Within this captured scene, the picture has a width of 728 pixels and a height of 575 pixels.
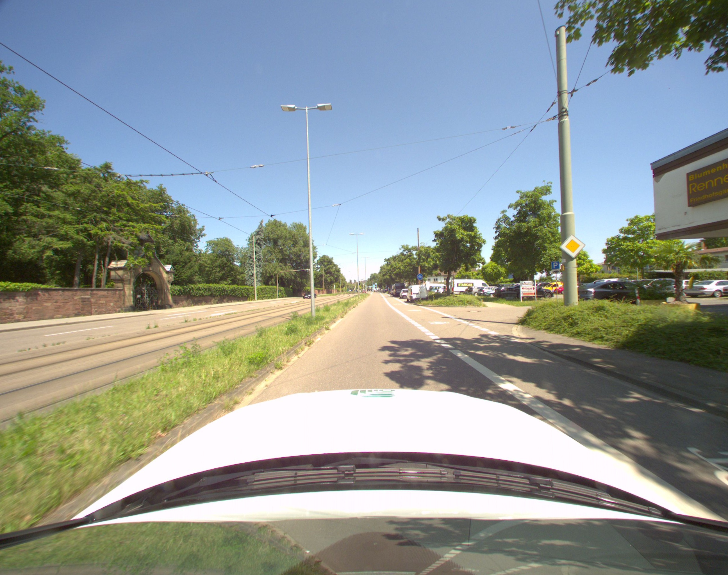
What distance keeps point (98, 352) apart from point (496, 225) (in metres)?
26.4

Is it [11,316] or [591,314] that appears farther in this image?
[11,316]

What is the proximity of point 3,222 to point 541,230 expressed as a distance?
128ft

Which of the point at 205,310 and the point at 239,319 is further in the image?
the point at 205,310

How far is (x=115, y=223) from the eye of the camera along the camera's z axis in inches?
866

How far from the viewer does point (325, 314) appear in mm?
14821

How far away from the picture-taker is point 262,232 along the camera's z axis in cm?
5129

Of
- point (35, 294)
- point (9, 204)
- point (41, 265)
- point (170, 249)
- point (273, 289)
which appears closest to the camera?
point (35, 294)

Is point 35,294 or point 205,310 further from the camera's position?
point 205,310

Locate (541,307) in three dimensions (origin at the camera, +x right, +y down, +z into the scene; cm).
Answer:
(688, 83, 1088)

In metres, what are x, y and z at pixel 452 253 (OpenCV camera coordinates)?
(7.77, -2.93, 25.30)

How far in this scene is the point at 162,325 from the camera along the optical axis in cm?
1462

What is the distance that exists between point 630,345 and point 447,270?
79.2 ft

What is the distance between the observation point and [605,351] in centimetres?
597

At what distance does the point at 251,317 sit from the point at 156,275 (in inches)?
581

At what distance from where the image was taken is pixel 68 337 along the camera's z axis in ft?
36.5

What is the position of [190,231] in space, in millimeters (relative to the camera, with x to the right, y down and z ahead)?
(-20257, -6113, 30798)

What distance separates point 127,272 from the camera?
72.0 feet

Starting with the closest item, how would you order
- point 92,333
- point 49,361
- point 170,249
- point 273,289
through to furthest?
point 49,361 → point 92,333 → point 170,249 → point 273,289

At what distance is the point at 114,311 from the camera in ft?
68.9

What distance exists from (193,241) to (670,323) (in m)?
39.3

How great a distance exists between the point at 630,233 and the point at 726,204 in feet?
95.2

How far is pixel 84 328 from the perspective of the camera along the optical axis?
13604 mm
